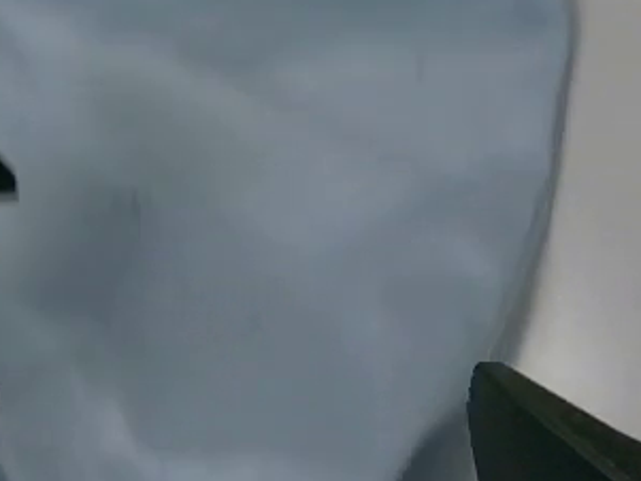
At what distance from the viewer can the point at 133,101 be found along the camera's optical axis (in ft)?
1.69

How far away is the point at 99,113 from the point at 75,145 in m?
0.03

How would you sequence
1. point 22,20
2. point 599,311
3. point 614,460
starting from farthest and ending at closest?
point 22,20 > point 599,311 > point 614,460

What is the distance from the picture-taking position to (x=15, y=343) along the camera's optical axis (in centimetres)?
50.7

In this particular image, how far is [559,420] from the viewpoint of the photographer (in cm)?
11.2

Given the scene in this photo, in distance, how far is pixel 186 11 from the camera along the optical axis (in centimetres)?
51.7

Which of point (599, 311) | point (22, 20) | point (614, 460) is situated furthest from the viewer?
point (22, 20)

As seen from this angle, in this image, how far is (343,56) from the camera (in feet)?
1.51

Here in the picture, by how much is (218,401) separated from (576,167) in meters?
0.21

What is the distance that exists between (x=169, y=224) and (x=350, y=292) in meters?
0.12

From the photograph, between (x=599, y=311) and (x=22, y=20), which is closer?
(x=599, y=311)

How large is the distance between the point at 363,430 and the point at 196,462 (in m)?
0.10

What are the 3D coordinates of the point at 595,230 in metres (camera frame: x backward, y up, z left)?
(-0.392, 0.004, -0.125)

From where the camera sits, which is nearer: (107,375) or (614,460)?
(614,460)

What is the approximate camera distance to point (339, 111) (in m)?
0.45

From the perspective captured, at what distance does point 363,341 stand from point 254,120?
14.5 centimetres

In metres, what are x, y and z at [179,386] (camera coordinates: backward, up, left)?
(-0.454, -0.080, 0.078)

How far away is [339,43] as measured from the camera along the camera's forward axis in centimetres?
46.3

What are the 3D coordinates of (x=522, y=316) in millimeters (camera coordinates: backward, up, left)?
(-392, -35, -93)

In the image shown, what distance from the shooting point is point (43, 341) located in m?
0.50

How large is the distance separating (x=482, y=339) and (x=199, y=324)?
154 millimetres

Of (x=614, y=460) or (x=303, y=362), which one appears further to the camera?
(x=303, y=362)

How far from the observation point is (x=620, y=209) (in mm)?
390
